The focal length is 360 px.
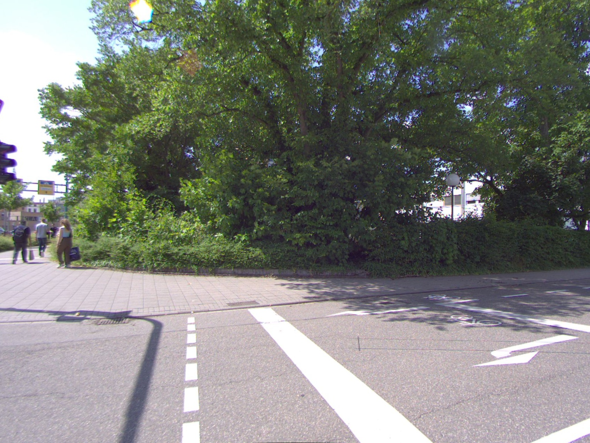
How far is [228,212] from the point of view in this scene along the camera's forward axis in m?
15.0

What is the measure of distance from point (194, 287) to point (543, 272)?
1390cm

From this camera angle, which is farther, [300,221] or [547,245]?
[547,245]

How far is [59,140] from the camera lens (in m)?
21.7

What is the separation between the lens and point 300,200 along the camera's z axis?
39.9 feet

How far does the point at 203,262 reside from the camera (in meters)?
11.9

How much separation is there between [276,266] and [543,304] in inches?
288

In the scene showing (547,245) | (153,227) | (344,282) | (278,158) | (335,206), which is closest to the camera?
(344,282)

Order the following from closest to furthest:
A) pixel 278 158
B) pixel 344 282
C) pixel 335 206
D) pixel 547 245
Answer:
1. pixel 344 282
2. pixel 335 206
3. pixel 278 158
4. pixel 547 245

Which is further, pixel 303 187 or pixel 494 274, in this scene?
pixel 494 274

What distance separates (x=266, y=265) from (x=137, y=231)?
5.21 meters

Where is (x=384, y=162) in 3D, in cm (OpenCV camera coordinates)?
(317, -198, 1282)

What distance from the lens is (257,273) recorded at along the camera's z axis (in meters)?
11.9

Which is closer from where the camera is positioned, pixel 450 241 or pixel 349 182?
pixel 349 182

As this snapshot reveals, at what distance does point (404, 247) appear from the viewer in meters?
12.9

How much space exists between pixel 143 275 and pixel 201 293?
12.6 ft

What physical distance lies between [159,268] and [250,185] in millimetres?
4081

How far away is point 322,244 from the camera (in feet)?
40.8

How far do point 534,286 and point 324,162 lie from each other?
25.9ft

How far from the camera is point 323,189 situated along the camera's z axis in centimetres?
1363

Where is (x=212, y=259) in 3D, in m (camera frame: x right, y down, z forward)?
(-2.68, 1.20, 11.85)

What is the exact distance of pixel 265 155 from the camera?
16.9m

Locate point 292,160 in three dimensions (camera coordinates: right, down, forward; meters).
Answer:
(-0.09, -2.28, 14.10)
